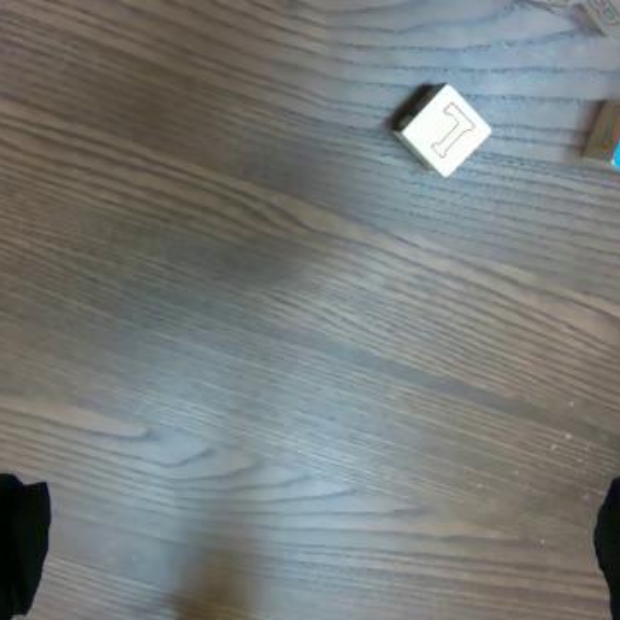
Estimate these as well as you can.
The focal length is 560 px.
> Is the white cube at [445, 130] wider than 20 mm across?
yes
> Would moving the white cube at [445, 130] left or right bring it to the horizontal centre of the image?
left
